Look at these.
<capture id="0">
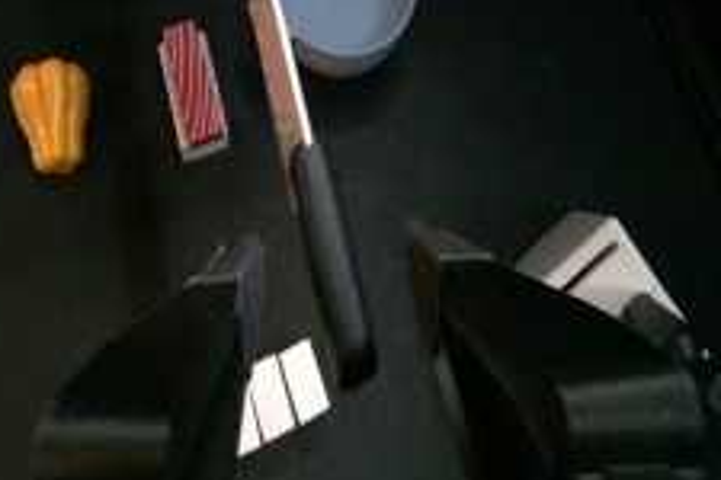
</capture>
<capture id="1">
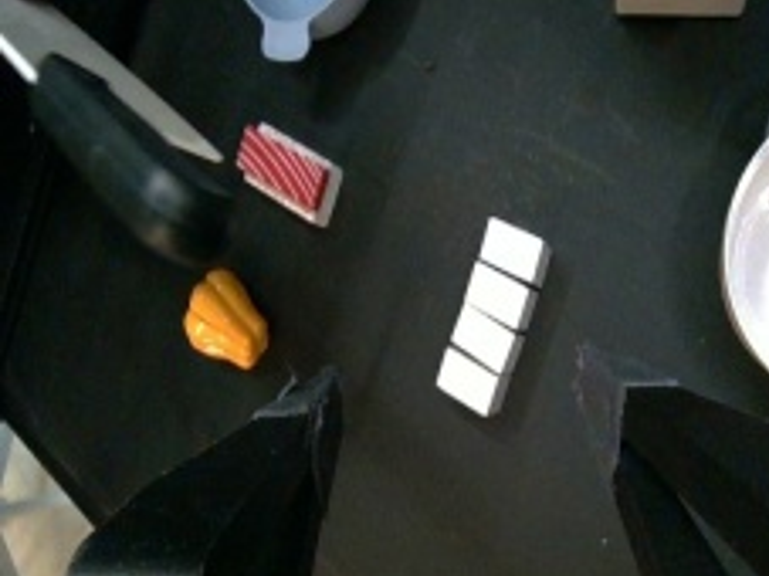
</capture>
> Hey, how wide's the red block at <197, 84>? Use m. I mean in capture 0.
0.044
